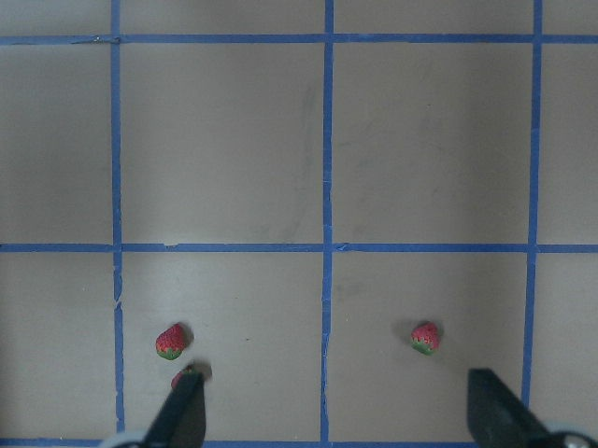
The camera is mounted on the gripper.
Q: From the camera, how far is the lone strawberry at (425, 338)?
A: ~47.6 centimetres
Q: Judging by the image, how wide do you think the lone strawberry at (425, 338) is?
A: ~3.0 centimetres
